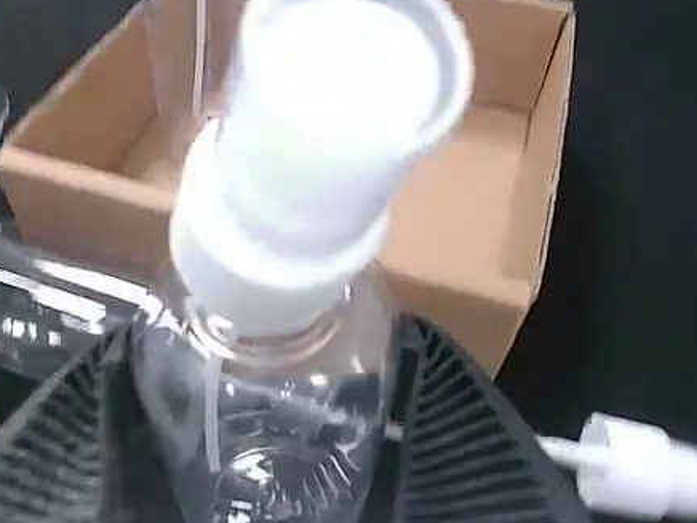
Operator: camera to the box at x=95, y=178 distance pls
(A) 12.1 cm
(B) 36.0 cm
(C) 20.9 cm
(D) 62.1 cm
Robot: (C) 20.9 cm
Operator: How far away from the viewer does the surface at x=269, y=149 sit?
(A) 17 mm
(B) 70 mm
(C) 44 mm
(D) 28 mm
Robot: (B) 70 mm
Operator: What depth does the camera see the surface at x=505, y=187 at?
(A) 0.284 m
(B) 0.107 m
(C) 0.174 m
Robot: (A) 0.284 m
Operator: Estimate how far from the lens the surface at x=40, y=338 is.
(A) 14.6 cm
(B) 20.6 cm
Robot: (B) 20.6 cm
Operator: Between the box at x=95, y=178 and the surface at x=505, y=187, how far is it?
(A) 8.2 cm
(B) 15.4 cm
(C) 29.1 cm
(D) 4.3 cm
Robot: (B) 15.4 cm
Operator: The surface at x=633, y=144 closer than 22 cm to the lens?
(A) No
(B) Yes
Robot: (A) No
